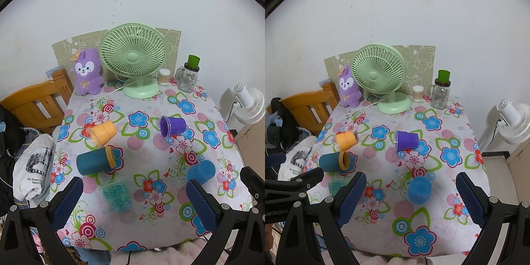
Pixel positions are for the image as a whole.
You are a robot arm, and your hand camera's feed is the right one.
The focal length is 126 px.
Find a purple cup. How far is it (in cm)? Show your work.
Pixel: (406, 140)
Opposite edges: (395, 140), (418, 142)
Apparent size = √((418 − 395)² + (142 − 140)²) = 23 px
Real size ≈ 7.8 cm
Depth = focal length × real size / apparent size = 126 × 7.8 / 23 = 42.7 cm
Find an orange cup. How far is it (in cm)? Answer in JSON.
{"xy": [345, 139], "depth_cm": 41.0}
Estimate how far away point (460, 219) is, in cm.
28.7
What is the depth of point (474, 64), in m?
0.517
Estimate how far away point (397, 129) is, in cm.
50.7
